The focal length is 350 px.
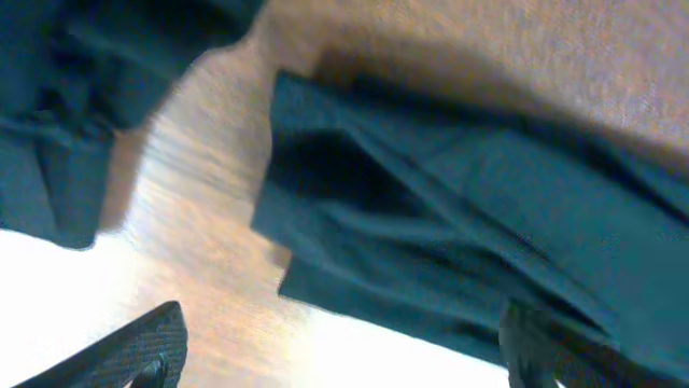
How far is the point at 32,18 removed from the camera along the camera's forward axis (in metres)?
0.087

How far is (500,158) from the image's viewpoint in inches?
6.23

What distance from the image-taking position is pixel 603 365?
6.0 cm

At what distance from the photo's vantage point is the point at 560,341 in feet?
0.230

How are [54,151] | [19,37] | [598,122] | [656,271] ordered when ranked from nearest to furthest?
[19,37]
[54,151]
[598,122]
[656,271]

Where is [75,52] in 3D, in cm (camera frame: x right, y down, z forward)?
(-9.9, -5.2, 12.7)

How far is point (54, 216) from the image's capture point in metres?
0.151

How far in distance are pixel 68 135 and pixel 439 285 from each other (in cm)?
18.3

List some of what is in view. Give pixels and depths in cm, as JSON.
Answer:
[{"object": "cuffs", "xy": [322, 216], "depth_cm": 16.2}]

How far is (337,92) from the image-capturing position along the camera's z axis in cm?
15.0

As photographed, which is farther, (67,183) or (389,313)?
(389,313)

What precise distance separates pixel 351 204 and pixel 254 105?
0.062m

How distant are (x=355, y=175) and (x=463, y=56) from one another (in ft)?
0.228

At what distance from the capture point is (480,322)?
19.9cm

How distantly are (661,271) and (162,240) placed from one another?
0.878 feet

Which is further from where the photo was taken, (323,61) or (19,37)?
(323,61)

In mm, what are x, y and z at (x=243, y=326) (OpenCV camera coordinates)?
(-62, 80, 211)

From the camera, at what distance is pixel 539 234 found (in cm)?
17.7
